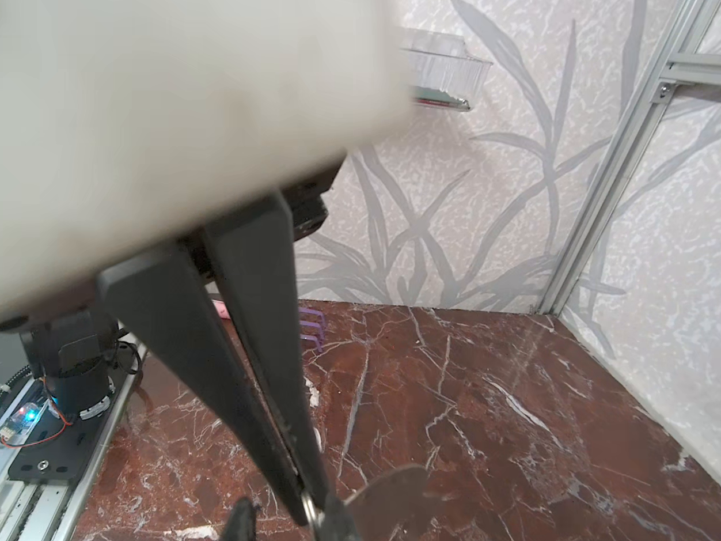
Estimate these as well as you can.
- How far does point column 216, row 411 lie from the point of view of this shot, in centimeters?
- Roughly 8.7 cm
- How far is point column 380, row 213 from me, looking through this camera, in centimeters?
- Roughly 72.6 cm
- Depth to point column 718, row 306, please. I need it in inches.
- Roughly 23.8 in
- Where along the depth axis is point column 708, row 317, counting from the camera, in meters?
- Roughly 0.613 m
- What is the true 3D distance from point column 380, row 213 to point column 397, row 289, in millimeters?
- Roughly 157 mm
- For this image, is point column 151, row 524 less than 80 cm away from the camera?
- Yes
